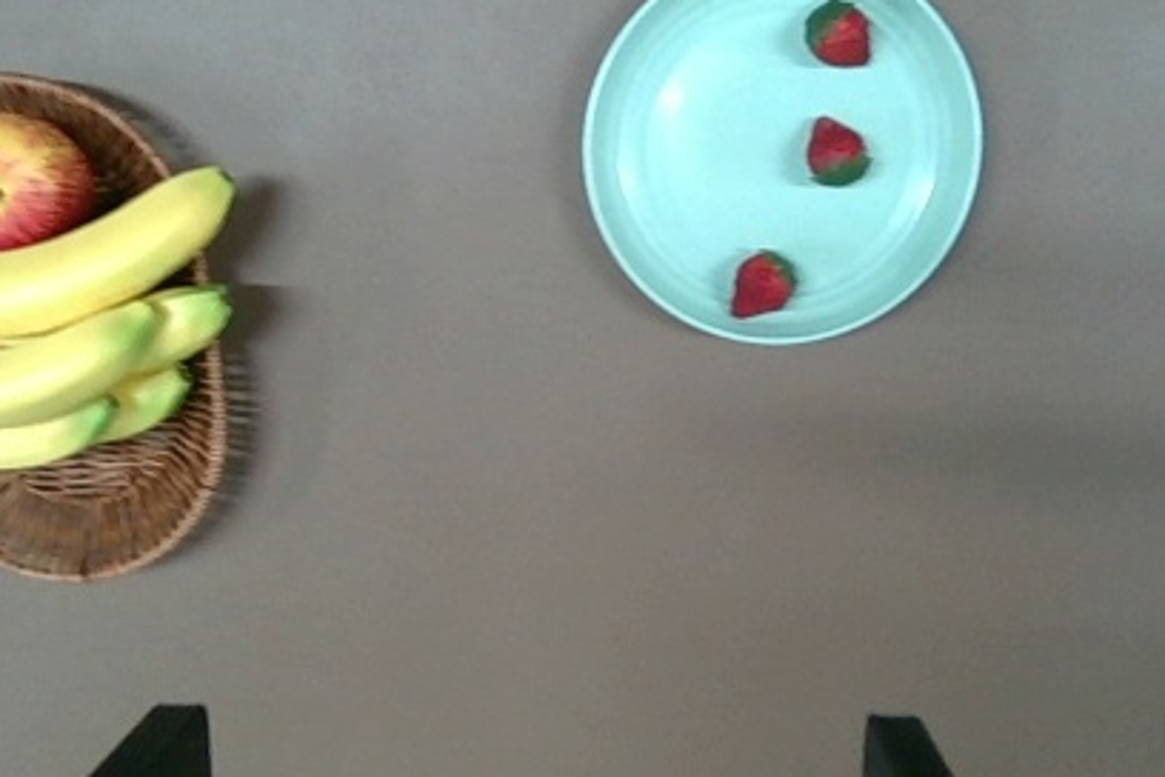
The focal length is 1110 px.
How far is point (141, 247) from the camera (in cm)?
53.9
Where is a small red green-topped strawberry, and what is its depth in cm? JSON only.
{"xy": [838, 32], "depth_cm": 53.6}
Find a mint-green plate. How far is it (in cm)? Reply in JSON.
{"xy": [709, 89], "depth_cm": 57.2}
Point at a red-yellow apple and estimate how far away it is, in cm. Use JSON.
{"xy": [7, 184], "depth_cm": 53.5}
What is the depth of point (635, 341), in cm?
60.5
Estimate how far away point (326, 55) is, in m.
0.58
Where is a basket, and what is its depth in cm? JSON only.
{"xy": [95, 518], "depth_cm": 62.9}
